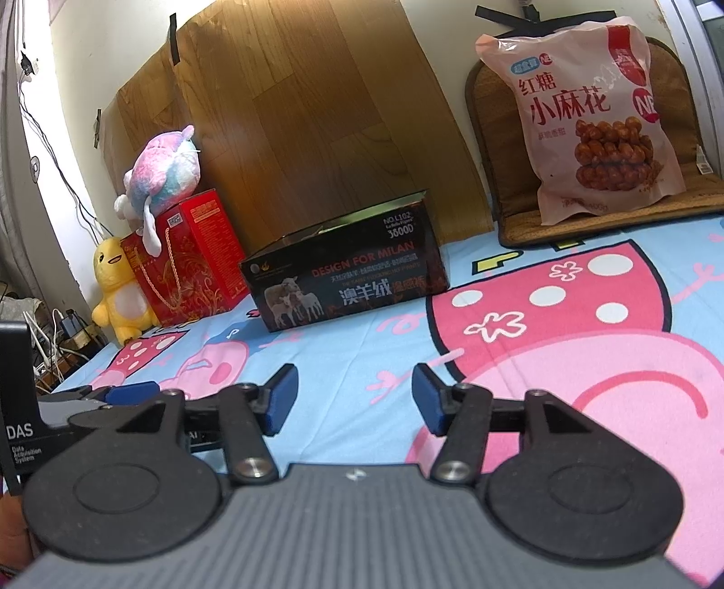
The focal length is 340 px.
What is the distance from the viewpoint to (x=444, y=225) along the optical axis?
0.413m

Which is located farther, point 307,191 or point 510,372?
point 307,191

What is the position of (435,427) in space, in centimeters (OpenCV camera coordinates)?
(2.3, 3.9, 9.3)

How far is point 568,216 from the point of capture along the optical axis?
0.935ft

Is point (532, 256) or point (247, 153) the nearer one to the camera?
point (532, 256)

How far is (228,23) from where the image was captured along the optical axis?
0.361m

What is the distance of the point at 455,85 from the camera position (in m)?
0.346

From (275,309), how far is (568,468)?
0.287 meters

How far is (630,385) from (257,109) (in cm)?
52.0

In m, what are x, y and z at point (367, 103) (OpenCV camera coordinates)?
(0.011, -0.235, 0.369)

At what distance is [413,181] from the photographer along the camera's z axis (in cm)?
41.7

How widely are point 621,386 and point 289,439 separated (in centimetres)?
15.9

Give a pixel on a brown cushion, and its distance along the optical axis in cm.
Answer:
[604, 221], 24.3 cm

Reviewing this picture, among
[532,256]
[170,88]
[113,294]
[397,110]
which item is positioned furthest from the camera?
[113,294]

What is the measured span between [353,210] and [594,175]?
31.8 centimetres

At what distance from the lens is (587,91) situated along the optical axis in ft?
0.755

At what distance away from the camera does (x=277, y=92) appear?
401 mm

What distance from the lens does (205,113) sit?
0.468 m
